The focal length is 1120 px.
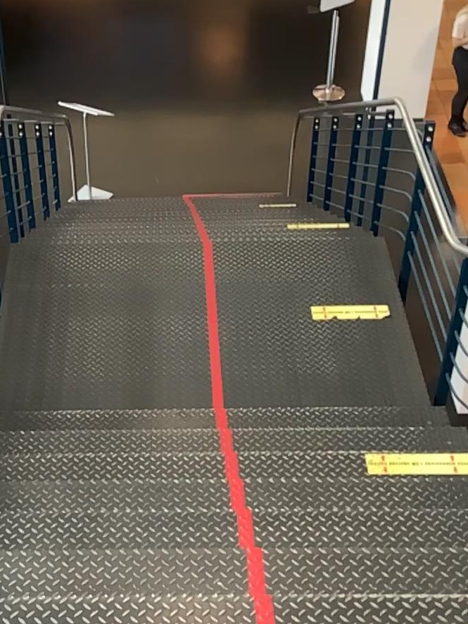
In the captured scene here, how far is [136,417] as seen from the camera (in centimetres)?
482

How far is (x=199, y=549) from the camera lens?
3.46 metres

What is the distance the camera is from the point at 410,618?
10.0 ft

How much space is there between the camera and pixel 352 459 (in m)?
4.35

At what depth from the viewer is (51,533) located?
357 centimetres

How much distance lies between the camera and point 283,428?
466 cm
